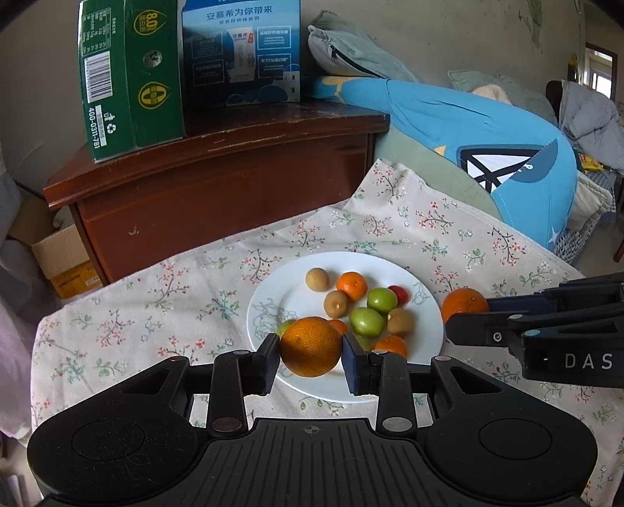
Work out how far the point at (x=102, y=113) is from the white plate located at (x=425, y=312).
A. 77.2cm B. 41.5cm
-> B
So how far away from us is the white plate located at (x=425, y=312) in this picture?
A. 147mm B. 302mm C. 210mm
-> B
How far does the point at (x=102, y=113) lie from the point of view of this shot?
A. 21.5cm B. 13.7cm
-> A
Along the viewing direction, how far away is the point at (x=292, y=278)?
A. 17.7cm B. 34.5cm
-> B
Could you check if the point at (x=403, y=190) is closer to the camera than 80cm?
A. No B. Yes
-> B
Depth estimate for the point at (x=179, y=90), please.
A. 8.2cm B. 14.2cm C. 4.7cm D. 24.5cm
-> D
